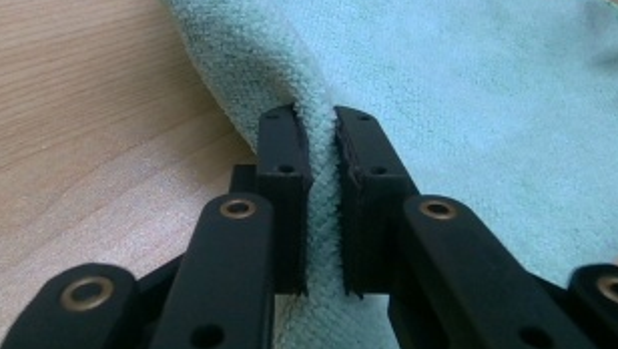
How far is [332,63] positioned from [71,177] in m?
0.099

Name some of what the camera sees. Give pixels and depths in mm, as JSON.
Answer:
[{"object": "mint-green microfibre cloth", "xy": [464, 79], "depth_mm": 192}]

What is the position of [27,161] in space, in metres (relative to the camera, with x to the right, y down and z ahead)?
(-0.082, -0.004, 0.121)

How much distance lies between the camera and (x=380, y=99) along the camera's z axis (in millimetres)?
166

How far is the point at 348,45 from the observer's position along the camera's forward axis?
175 millimetres

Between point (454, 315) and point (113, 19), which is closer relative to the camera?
point (454, 315)

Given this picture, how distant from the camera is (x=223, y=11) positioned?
0.110m

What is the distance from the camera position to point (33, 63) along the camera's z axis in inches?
5.30

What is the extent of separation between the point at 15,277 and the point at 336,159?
87 mm

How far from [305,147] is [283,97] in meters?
0.023

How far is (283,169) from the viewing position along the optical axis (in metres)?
0.085

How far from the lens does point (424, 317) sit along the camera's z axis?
0.243ft

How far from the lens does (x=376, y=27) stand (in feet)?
0.612

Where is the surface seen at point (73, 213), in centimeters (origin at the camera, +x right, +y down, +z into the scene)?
(-6.6, 1.1, 11.9)

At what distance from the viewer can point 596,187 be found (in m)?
0.184

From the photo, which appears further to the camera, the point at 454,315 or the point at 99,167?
the point at 99,167

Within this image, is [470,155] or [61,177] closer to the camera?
[61,177]

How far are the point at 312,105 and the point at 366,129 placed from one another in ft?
0.048
